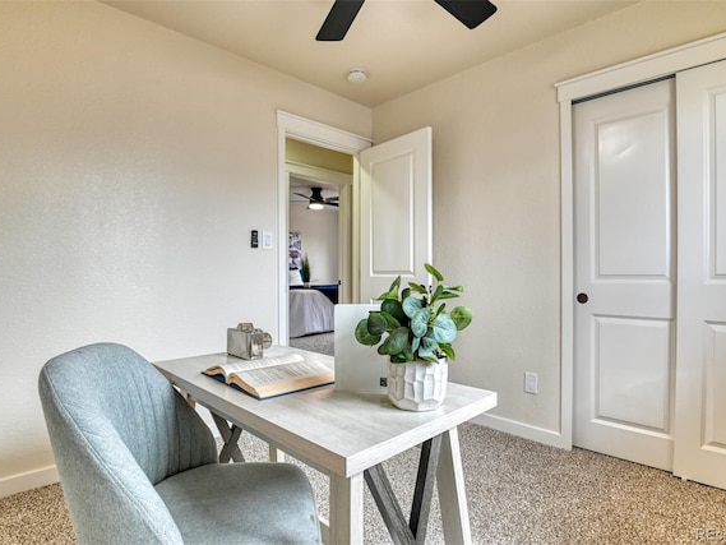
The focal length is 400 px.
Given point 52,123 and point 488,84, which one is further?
point 488,84

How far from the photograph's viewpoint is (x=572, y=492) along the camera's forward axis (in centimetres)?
175

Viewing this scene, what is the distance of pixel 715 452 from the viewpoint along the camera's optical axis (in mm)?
1777

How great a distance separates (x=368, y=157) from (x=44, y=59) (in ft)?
6.43

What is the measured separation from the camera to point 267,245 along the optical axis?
104 inches

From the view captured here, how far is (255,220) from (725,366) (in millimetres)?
2575

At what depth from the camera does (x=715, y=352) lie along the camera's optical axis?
5.83ft

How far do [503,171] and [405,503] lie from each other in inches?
75.9

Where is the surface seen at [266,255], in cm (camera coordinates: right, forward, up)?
(-64, 263, 11)

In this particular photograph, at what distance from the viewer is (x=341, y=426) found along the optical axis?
2.63ft

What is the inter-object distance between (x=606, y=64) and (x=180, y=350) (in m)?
2.79

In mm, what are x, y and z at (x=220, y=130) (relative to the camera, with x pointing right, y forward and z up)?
(-861, 2421, 855)

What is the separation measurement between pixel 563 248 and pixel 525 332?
55 centimetres

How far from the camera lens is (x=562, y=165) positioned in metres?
2.22

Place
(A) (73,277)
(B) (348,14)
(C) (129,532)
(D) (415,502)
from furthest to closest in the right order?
(A) (73,277)
(B) (348,14)
(D) (415,502)
(C) (129,532)

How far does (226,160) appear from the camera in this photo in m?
2.45

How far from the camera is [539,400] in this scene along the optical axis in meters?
2.32

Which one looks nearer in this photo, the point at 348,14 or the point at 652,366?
the point at 348,14

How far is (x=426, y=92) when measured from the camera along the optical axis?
2.89 metres

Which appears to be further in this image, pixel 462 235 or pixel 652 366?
pixel 462 235

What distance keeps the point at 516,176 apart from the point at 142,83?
217 centimetres

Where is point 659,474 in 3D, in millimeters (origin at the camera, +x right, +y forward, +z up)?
(1434, 1900, -976)

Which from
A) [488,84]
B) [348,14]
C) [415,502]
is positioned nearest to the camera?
[415,502]
